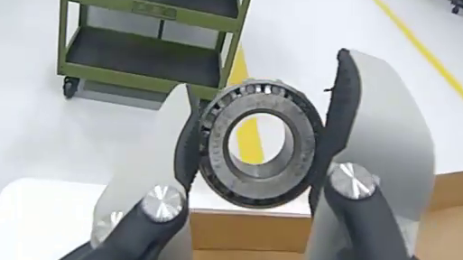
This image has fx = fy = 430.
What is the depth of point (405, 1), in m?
3.830
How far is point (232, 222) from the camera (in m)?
0.534
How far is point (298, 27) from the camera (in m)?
2.670
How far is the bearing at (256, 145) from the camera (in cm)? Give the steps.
Physical size ≈ 3.5 cm
Opposite edges: (242, 207), (272, 82)
Size in the image = √((272 − 242)² + (207 − 82)²) = 129 px
Distance = focal length × physical size / size in the image = 430 × 3.5 / 129 = 11.7 cm
